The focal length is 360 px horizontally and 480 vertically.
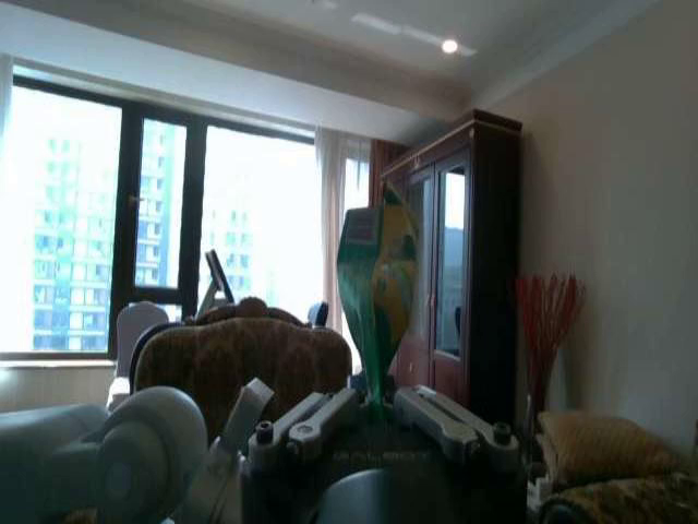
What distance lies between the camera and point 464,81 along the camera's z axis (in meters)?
3.06

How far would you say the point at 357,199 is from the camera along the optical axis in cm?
382.3

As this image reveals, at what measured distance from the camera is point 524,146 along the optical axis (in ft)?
8.34

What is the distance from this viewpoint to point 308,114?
331.7 cm

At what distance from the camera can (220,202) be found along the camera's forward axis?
3.62 meters

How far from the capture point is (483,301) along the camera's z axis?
7.934 ft

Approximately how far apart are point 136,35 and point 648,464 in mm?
3319

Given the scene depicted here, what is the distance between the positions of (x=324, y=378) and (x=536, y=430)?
1299 mm

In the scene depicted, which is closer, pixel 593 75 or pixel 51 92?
pixel 593 75

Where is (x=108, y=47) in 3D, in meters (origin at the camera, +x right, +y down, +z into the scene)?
(-1.713, -1.157, 2.479)

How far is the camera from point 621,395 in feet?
6.06

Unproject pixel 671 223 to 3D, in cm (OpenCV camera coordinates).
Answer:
(153.0, -15.4, 167.5)

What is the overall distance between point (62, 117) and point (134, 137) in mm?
571

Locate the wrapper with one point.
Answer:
(377,290)

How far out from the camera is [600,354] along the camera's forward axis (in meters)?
1.96

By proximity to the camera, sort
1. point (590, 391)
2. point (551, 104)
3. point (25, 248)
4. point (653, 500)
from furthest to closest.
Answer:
point (25, 248) > point (551, 104) > point (590, 391) > point (653, 500)

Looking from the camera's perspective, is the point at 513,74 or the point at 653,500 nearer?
the point at 653,500

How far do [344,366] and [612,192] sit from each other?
5.363 feet
